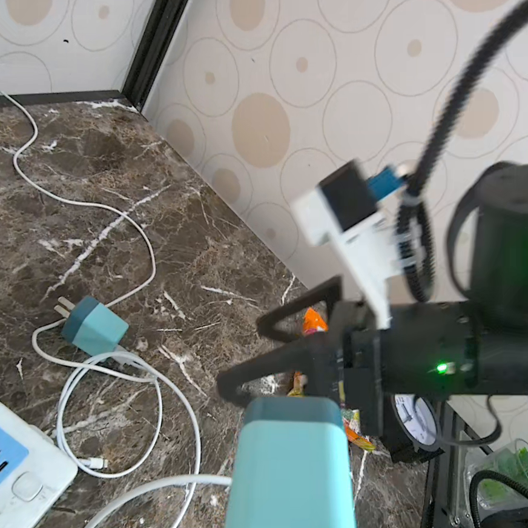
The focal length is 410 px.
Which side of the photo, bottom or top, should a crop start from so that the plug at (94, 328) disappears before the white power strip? top
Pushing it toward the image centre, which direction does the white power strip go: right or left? right
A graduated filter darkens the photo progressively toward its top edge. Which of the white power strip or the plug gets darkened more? the plug
